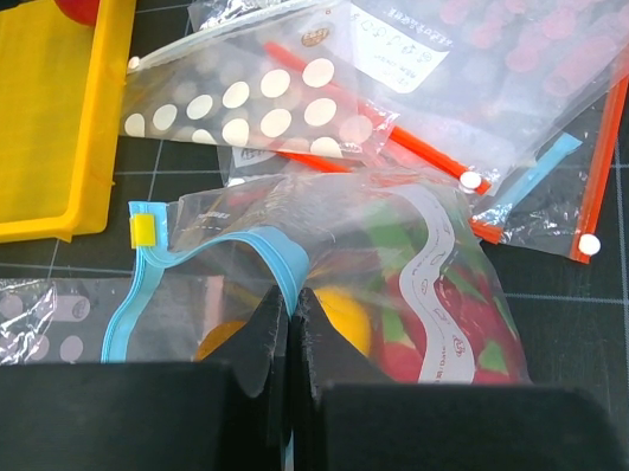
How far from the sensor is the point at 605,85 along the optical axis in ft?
1.244

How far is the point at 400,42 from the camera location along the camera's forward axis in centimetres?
43.6

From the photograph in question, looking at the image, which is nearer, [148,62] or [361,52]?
[361,52]

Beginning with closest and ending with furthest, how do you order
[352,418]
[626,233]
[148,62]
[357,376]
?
1. [352,418]
2. [357,376]
3. [626,233]
4. [148,62]

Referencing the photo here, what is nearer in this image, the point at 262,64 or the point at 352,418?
the point at 352,418

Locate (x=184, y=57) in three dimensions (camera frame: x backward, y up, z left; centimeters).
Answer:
(-50.7, 19.6, 14.3)

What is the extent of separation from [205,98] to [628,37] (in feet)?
1.208

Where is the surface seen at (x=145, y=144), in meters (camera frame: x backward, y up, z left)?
(-0.494, 0.097, 0.182)

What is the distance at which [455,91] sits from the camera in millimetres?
410

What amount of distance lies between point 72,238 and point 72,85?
19.6 centimetres

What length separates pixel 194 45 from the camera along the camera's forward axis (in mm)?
498

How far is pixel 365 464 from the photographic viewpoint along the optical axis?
0.100 ft

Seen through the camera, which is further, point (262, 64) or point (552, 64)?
point (262, 64)

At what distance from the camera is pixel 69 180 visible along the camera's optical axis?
19.77 inches

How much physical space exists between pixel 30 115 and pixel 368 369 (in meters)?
0.607

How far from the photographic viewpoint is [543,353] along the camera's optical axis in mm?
342

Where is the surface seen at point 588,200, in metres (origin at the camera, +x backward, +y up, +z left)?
(-0.360, 0.027, -0.210)

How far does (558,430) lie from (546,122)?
1.323 ft

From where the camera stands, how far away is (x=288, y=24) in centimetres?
46.2

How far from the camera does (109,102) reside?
0.475 meters

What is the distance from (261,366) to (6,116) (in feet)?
2.054

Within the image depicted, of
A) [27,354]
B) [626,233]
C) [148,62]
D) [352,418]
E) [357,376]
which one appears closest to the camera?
[352,418]

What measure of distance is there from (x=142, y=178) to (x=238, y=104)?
135mm
